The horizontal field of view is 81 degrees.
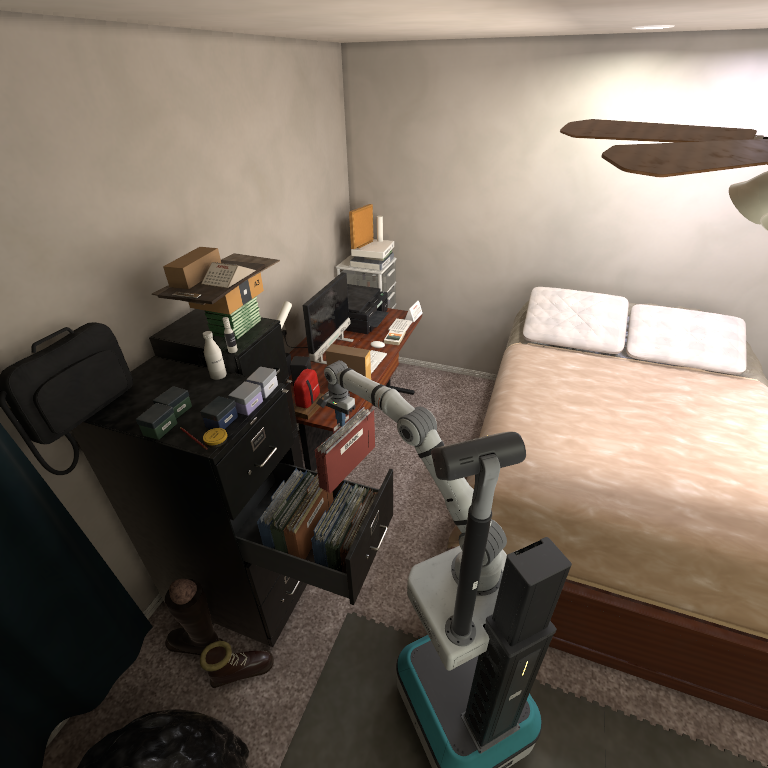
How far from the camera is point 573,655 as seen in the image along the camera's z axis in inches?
84.01

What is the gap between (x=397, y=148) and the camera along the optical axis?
10.675 feet

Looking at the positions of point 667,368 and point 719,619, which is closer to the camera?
point 719,619

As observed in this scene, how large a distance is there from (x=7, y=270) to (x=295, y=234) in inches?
69.21

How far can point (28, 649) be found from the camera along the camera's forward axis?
1.572 metres

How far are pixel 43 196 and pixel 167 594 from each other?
1.585 metres

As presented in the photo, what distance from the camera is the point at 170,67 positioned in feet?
5.967

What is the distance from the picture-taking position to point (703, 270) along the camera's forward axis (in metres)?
3.001

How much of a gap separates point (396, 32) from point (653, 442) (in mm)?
2418

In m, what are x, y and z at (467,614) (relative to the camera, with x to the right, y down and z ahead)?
(0.224, 0.619, 1.206)

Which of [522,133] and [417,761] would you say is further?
[522,133]

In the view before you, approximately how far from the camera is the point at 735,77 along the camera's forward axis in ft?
8.043

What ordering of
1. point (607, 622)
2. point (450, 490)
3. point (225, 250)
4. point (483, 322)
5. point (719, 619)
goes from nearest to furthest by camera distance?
point (450, 490)
point (719, 619)
point (607, 622)
point (225, 250)
point (483, 322)

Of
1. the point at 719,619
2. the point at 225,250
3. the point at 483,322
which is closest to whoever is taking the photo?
the point at 719,619

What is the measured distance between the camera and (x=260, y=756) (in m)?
1.834

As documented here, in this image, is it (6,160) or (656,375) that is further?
(656,375)

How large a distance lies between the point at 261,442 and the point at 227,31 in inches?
73.61

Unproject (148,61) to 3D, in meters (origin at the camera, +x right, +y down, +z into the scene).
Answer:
(-0.903, -1.237, 1.723)

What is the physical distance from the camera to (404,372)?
13.582 ft

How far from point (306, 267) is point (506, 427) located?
177.0cm

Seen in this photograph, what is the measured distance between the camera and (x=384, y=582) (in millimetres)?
2449

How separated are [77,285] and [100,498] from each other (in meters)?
0.887

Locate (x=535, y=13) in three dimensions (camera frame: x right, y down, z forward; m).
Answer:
(0.515, -1.258, 1.526)
